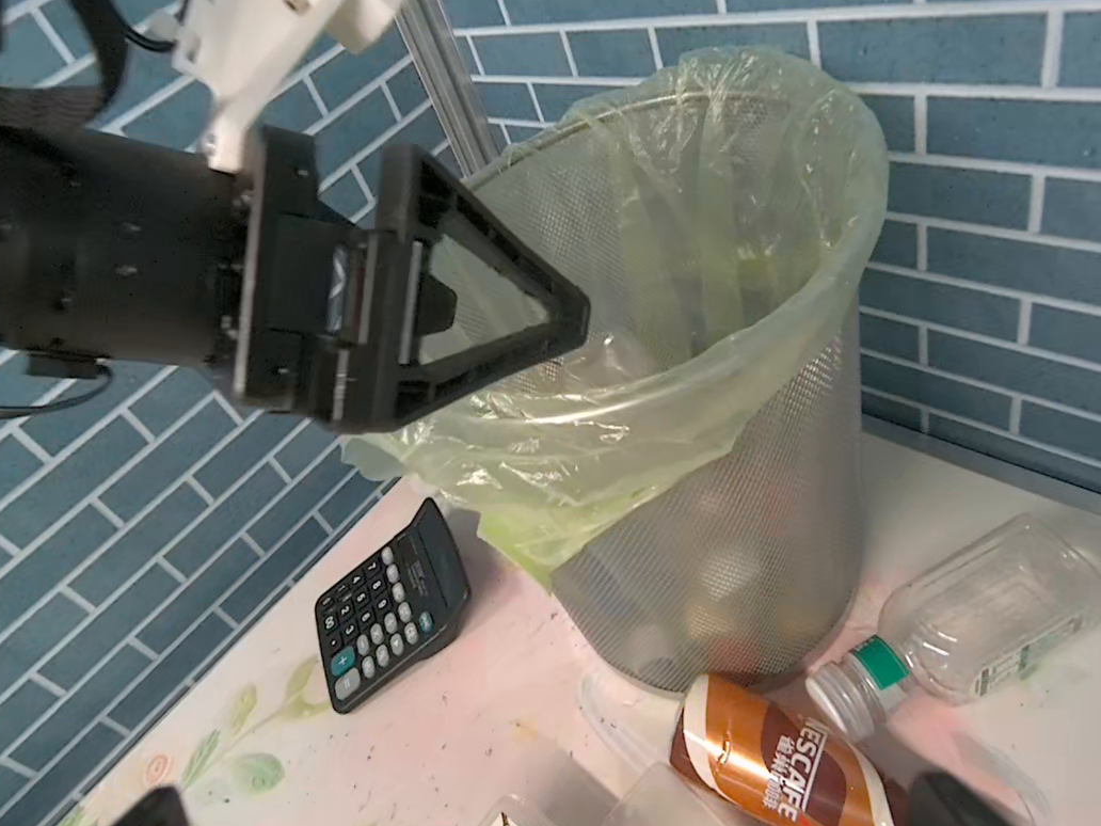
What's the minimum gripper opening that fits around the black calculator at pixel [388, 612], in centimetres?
14.3 centimetres
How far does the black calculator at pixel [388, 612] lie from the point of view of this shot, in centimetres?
59.8 centimetres
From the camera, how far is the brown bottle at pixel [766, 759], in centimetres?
38.9 centimetres
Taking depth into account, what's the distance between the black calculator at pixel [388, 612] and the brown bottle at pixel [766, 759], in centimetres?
32.4 centimetres
